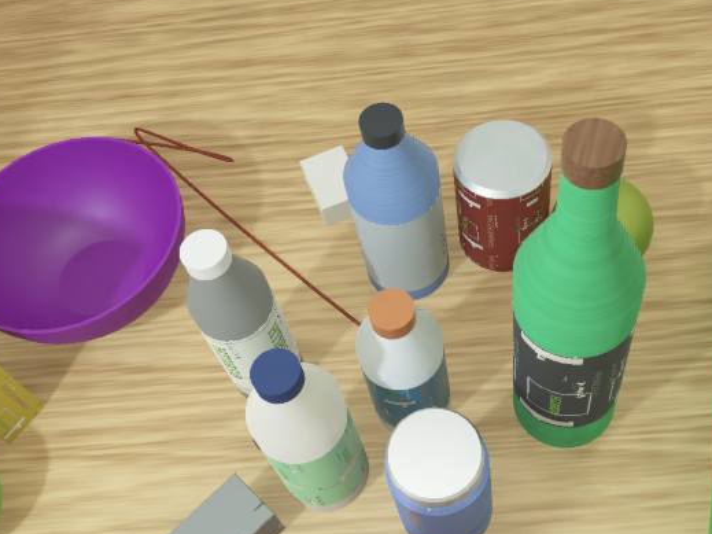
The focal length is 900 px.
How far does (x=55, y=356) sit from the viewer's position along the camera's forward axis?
75.6cm

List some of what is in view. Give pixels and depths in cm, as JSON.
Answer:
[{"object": "can", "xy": [500, 190], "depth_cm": 64.3}, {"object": "jar", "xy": [439, 479], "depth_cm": 53.1}, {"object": "bottle", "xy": [402, 357], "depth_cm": 57.7}]

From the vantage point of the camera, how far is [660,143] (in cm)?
77.8

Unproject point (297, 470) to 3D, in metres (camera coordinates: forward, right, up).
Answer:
(0.574, -0.037, -0.130)

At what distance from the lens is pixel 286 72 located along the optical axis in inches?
35.05

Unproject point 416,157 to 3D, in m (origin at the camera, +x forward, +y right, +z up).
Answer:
(0.620, 0.042, 0.076)

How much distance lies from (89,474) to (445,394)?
280mm

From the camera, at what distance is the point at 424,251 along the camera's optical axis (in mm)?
679

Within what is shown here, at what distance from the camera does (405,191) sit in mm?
620

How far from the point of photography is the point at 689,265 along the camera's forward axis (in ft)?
2.331

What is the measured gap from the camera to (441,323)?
717 mm

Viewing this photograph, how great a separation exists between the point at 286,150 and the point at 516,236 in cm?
25.6

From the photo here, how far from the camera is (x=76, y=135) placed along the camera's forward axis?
34.87 inches

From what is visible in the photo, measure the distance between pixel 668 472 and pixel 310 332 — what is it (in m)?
0.295
